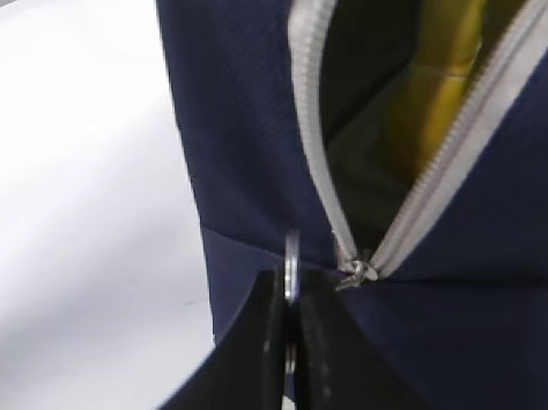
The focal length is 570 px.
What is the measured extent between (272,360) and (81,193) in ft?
1.028

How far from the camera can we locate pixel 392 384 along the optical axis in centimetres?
7.7

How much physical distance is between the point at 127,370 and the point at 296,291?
0.620 feet

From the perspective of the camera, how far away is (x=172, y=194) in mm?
353

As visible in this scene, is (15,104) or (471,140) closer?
(471,140)

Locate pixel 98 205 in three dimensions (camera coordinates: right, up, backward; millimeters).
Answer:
(-109, 0, -358)

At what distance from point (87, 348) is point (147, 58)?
29.0 cm

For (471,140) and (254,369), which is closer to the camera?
(254,369)

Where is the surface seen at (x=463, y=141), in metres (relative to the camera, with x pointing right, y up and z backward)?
(0.041, 0.014, -0.122)

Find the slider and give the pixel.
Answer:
(355, 270)

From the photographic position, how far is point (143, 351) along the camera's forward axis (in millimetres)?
275

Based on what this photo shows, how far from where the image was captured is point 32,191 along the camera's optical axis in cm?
38.2

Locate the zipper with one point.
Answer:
(320,151)

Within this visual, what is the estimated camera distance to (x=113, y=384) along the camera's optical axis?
10.48 inches

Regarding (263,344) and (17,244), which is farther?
(17,244)

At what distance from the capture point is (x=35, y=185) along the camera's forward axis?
15.22 inches

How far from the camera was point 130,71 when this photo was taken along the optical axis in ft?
1.583

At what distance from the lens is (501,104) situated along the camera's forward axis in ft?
0.377

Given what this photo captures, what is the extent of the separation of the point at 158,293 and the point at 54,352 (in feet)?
0.183

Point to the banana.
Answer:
(442, 60)
